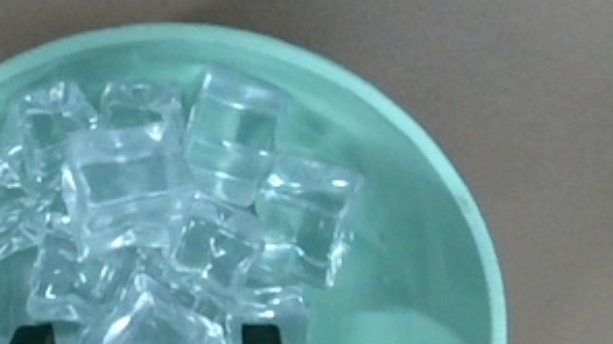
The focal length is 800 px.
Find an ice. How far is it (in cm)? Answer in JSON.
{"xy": [239, 108], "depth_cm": 17.7}
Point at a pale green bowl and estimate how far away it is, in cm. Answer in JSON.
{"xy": [413, 320], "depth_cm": 18.5}
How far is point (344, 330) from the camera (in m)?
0.197
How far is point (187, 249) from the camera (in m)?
0.185
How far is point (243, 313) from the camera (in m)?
0.188
